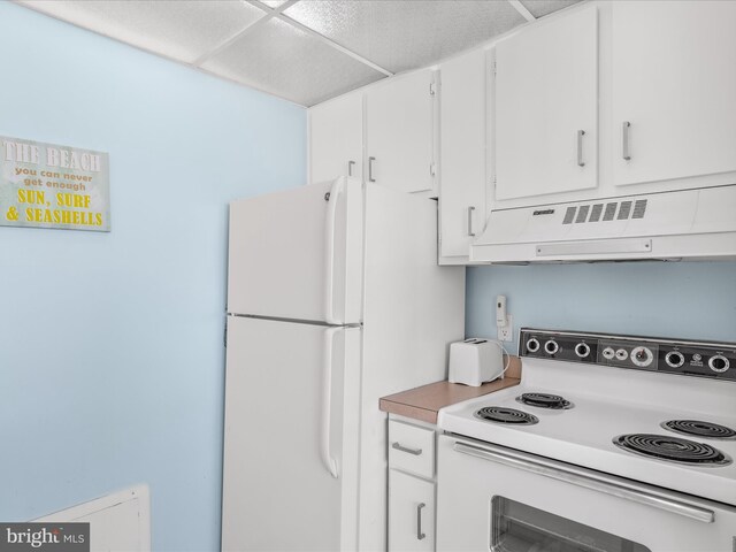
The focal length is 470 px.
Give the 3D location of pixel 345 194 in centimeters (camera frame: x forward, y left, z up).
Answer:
(171, 8, 29)

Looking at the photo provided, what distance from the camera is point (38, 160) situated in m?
1.74

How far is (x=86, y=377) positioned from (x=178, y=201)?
2.71 feet

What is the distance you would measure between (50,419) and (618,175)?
87.4 inches

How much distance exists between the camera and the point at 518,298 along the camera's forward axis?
2.12 m

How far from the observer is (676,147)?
57.4 inches

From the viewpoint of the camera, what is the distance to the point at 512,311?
2133 mm

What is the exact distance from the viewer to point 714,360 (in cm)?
156

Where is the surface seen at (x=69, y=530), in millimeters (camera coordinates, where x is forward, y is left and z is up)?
(1816, 1147, -979)

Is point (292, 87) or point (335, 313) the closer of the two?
point (335, 313)

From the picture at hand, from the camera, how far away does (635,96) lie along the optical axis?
1.54m

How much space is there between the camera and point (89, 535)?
73.1 inches

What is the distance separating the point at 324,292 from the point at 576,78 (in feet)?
3.84

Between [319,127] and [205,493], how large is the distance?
195cm

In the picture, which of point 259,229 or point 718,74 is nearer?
point 718,74

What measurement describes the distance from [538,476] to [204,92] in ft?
6.93

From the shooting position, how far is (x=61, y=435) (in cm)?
180

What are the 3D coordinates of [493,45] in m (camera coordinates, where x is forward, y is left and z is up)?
(1.90, -0.51, 0.93)

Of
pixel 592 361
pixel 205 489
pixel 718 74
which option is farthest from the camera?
pixel 205 489

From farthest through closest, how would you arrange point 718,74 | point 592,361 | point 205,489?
point 205,489 → point 592,361 → point 718,74

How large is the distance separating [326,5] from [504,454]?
165 centimetres

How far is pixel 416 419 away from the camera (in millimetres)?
1703
